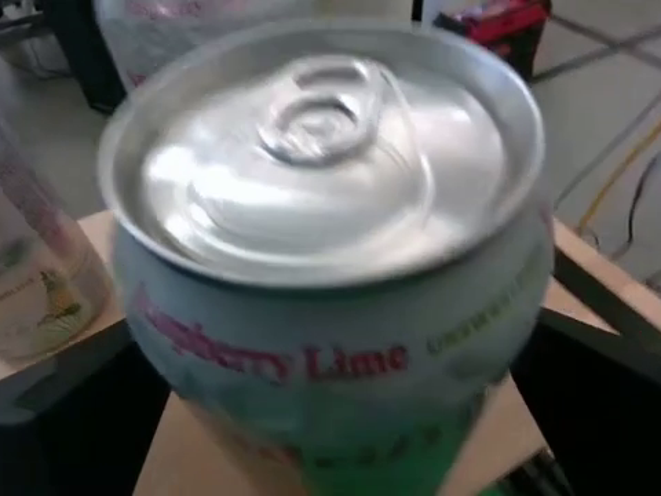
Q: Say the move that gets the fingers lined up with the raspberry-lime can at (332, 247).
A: Left by 0.7 centimeters, up by 3.5 centimeters.
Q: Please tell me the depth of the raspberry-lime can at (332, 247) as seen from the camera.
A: 6.0 centimeters.
